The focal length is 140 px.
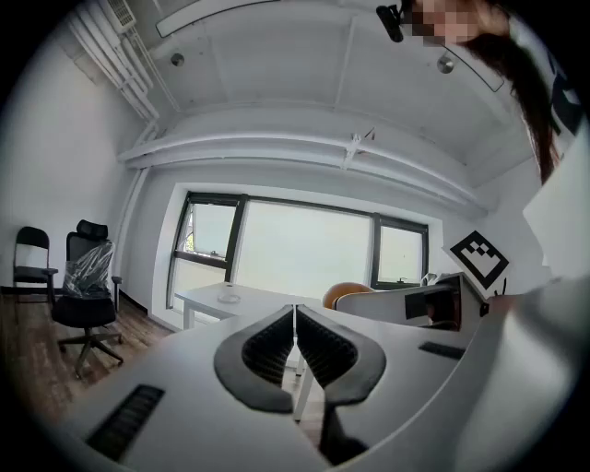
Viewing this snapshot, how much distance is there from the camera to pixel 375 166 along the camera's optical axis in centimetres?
109.3

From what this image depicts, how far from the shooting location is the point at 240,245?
159.3 cm

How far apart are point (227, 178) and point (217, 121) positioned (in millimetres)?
869

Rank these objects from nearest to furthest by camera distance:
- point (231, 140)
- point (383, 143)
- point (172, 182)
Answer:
point (383, 143)
point (231, 140)
point (172, 182)

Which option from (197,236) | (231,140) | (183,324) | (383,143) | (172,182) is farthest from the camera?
(197,236)

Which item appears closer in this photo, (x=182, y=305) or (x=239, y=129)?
(x=239, y=129)

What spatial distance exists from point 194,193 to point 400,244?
2916mm

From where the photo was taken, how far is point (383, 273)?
1510mm

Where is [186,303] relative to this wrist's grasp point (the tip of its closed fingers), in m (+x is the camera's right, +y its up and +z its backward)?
(-0.625, -0.337, -0.520)

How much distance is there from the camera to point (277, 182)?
4.529 feet

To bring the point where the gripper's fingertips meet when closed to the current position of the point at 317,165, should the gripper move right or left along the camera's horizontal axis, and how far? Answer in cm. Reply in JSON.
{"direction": "right", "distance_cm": 21.9}

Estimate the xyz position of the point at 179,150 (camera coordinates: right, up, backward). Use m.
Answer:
(-1.260, 0.928, -1.117)

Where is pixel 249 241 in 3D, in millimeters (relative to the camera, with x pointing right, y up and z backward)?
(-547, -66, -1626)

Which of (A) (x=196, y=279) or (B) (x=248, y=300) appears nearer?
(B) (x=248, y=300)

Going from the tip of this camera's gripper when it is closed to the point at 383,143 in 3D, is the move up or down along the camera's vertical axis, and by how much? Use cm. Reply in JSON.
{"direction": "up", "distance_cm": 81.2}

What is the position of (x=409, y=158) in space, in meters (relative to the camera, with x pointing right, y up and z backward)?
(0.982, 0.664, -0.899)

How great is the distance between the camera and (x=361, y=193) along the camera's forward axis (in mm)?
1354

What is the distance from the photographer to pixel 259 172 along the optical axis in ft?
4.609

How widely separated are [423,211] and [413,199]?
0.197m

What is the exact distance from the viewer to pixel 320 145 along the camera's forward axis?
1.081 meters

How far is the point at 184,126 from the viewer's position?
140.4 centimetres

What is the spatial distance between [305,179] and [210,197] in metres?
1.280

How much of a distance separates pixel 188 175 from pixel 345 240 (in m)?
2.117

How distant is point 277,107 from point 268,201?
1163 millimetres

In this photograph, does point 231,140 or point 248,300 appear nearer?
point 248,300

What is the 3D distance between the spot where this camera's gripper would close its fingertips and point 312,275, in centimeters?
150.7

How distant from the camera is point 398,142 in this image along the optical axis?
44.27 inches
